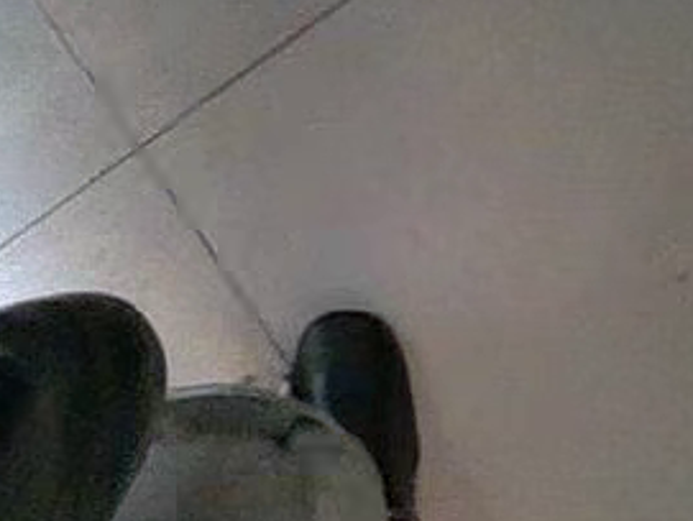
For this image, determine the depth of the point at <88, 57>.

Approximately 640 mm.

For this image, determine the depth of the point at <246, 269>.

Approximately 634 mm.

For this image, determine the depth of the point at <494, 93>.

Approximately 616 mm.

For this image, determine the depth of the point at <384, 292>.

Approximately 625 mm.

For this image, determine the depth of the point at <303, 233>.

Approximately 630 mm.

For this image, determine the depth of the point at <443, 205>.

Approximately 621 mm.

